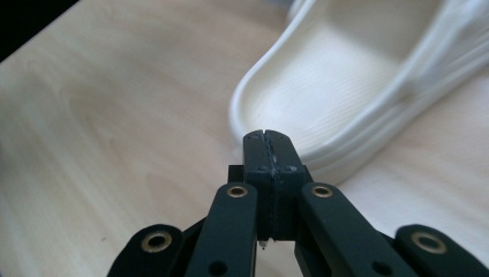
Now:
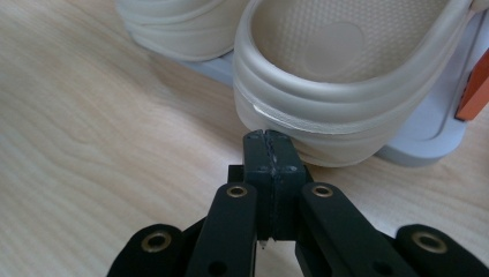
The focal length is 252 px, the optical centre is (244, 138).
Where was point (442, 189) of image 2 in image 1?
out of view
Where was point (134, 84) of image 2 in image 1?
[268, 26]
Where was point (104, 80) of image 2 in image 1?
[244, 25]
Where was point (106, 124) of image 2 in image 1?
[252, 50]
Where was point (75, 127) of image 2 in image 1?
[229, 54]
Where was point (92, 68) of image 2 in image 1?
[234, 18]
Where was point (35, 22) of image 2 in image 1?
out of view
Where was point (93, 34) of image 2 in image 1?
out of view
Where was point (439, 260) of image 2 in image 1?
on the gripper
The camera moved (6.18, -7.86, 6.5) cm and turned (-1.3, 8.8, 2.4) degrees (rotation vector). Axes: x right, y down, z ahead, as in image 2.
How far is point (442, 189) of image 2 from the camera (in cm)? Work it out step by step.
Same point in image 1: out of view, so can't triangulate
Depth ~ 12.6 cm
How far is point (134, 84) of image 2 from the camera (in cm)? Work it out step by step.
Same point in image 1: (268, 26)
Lens distortion: small
With the camera's turn undone = (268, 26) rotated by (1.3, -8.8, -2.4) degrees = (224, 19)
Parallax in x = 224 - 134 = 90 px
Pixels from centre = 224 - 244 = -20 px
Depth = (focal length * move right - pixels from centre * move ahead) / parallax = (252 * 6.18 - (-20) * 6.5) / 90 = (1557.36 - (-130)) / 90 = 1687.36 / 90 = 18.7 cm
